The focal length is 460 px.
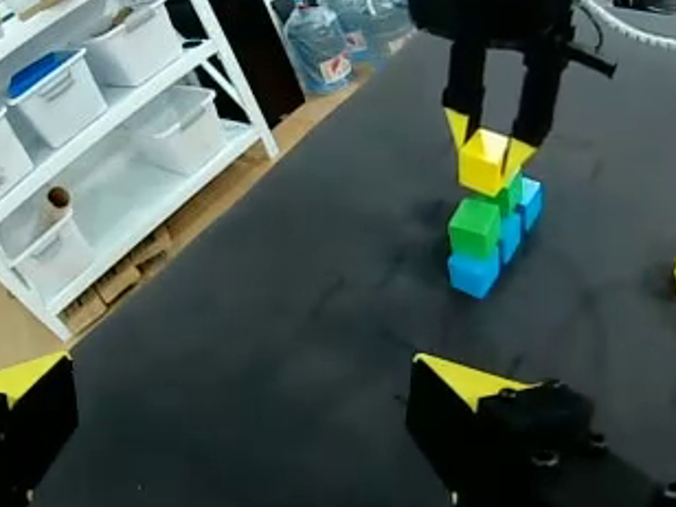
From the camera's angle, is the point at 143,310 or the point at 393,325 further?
the point at 143,310

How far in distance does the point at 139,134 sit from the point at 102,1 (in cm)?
59.7

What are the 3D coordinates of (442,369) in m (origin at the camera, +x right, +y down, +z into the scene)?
(0.026, 0.028, 0.108)

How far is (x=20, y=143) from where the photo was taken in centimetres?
112.5

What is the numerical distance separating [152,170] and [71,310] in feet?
2.167

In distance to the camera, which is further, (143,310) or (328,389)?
(143,310)

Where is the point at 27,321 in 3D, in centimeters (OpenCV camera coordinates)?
(-122.2, 31.6, 154.6)

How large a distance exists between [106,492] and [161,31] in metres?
1.462

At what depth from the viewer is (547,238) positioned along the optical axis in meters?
0.361

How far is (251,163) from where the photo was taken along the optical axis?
1.839m

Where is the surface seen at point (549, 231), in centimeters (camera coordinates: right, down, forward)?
(18.2, -1.3, 36.5)

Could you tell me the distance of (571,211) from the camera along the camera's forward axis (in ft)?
1.210

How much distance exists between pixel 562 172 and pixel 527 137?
162 millimetres

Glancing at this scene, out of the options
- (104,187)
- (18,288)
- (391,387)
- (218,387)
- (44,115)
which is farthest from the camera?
(104,187)

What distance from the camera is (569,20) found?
209 millimetres

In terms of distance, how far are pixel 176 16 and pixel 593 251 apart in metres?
1.821

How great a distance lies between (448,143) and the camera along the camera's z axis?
47.6cm

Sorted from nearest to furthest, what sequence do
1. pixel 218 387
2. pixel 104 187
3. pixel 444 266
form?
pixel 218 387 → pixel 444 266 → pixel 104 187

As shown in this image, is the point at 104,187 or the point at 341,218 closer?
the point at 341,218

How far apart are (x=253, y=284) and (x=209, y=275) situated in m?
0.054

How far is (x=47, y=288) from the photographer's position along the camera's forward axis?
4.457 feet

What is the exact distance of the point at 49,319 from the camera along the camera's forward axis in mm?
1377

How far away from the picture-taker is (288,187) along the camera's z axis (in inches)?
19.78
